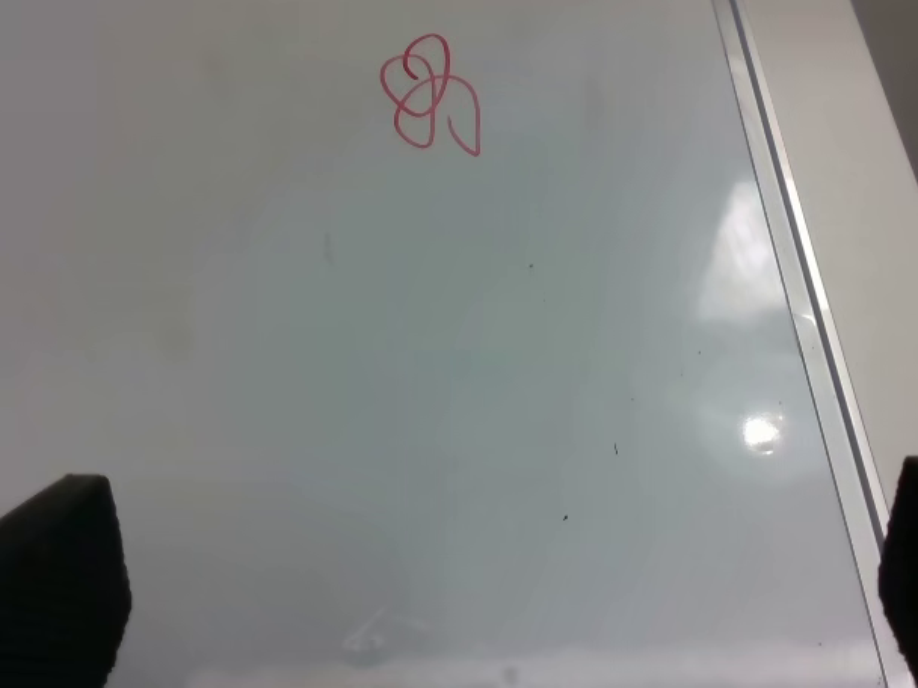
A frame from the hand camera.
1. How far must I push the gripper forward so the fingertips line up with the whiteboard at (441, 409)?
249 millimetres
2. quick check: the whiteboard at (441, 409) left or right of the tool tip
Left
